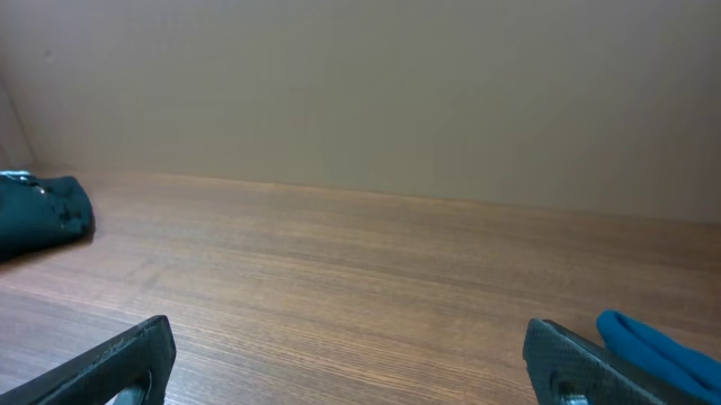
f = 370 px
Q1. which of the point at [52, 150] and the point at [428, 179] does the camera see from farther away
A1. point at [52, 150]

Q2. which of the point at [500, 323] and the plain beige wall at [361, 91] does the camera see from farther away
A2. plain beige wall at [361, 91]

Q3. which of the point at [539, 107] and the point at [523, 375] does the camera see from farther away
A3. point at [539, 107]

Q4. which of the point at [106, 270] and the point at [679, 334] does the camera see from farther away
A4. point at [106, 270]

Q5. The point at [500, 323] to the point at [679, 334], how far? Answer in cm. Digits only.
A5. 16.4

